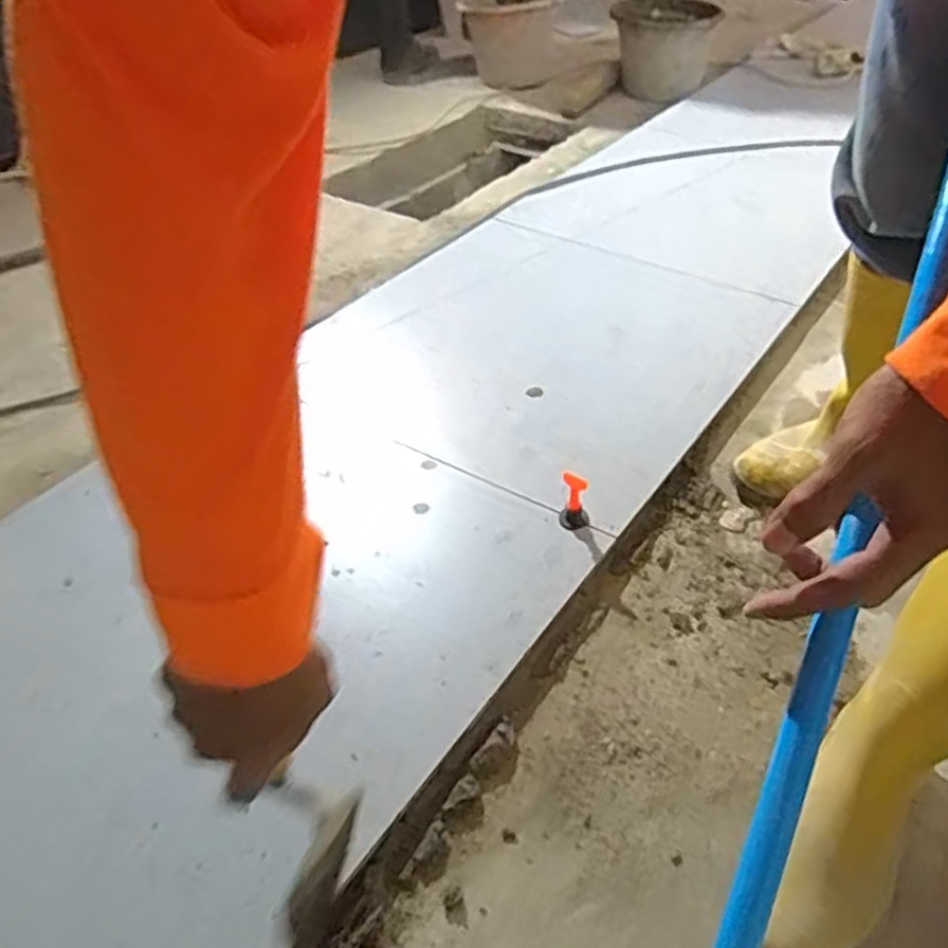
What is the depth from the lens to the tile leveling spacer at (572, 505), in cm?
88.3
